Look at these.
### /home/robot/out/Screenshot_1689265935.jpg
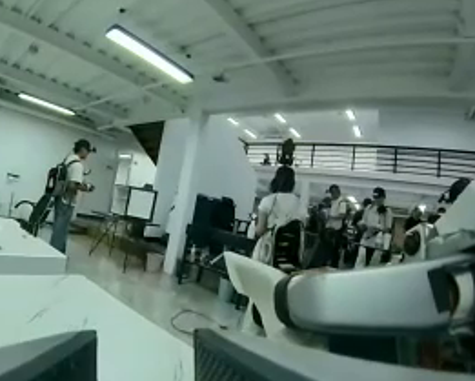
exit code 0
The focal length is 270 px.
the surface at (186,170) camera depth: 13.7ft
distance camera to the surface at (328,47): 8.4ft
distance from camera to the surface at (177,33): 9.0ft
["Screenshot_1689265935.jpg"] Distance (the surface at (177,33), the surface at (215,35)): 1.4ft
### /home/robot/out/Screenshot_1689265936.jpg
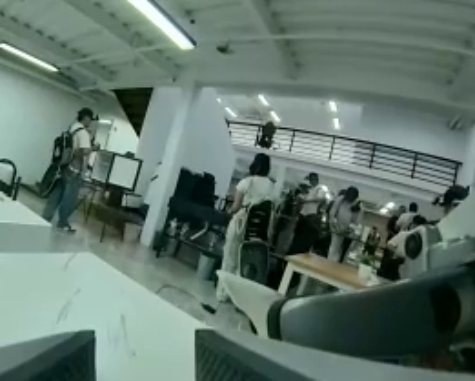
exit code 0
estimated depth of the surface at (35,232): 4.3ft
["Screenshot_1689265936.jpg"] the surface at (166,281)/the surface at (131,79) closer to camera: The surface at (166,281)
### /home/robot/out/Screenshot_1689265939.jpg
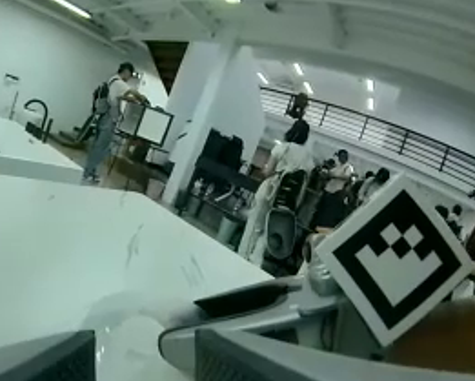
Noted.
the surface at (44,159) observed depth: 4.8ft
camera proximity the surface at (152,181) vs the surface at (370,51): The surface at (370,51)
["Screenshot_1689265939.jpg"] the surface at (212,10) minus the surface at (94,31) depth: -1.9ft
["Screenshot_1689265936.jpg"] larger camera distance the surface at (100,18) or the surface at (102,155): The surface at (102,155)
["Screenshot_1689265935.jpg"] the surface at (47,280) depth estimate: 2.4ft
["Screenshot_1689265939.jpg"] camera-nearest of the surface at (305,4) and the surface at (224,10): The surface at (305,4)
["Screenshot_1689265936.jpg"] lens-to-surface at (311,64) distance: 11.2ft
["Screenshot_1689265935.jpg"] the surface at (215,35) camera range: 9.1ft
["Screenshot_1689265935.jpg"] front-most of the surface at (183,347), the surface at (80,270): The surface at (183,347)
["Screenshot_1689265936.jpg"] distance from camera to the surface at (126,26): 10.4ft
